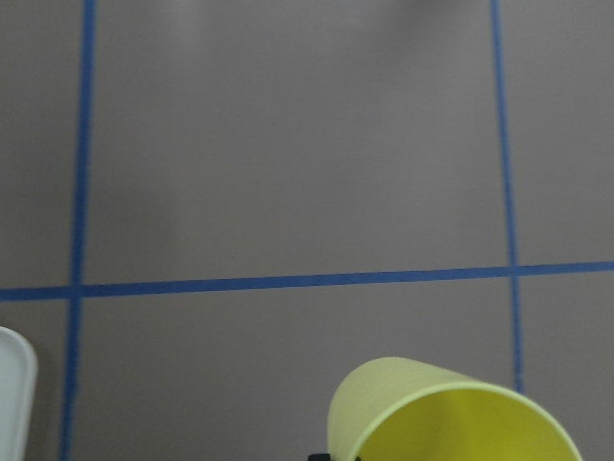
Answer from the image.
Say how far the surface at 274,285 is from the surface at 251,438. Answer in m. About 0.126 m, straight-line.
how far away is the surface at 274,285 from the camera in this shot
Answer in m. About 0.403 m from the camera.
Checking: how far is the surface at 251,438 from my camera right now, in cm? Estimated at 38.3 cm.
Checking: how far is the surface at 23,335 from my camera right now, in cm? Somewhere near 34.7 cm.
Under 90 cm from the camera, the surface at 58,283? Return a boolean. True
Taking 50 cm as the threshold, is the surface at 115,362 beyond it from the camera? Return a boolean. False
